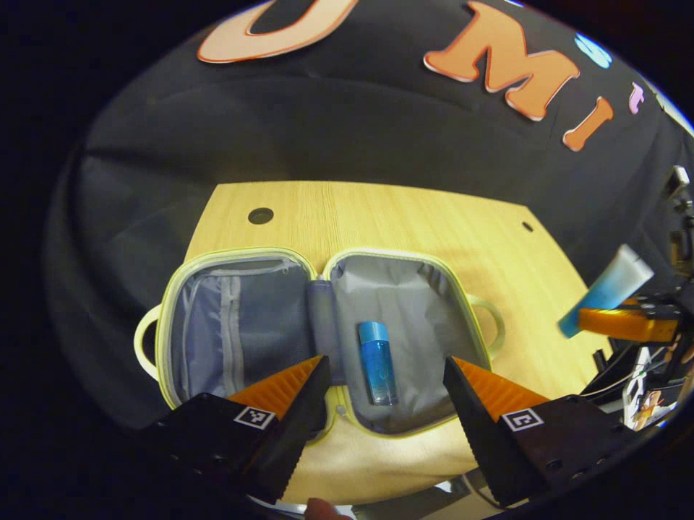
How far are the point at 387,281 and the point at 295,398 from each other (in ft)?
1.094

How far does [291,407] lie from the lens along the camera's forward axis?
83 millimetres

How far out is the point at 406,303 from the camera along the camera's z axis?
1.271 feet

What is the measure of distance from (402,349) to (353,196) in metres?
0.431

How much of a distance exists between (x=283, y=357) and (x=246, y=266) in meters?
0.169

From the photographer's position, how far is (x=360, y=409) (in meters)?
0.267

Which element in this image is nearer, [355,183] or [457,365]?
[457,365]

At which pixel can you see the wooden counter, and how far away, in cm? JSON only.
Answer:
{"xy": [390, 217], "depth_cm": 53.1}

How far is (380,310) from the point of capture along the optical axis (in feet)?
1.224

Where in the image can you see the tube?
(606,289)

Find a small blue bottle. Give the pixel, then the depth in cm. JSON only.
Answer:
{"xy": [377, 361], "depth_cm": 29.3}

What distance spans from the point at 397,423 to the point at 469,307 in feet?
0.748

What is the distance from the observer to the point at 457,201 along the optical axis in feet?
1.952

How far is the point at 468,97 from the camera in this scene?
0.334 m

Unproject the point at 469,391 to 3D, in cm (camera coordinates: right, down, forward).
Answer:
(5.8, 7.5, 8.6)

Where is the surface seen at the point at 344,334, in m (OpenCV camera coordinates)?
(-0.007, 0.130, 0.342)

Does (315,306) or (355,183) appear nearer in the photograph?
(315,306)

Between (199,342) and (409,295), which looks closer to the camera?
(199,342)

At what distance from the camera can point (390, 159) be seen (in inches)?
19.47

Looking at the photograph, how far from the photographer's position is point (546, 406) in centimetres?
4.8
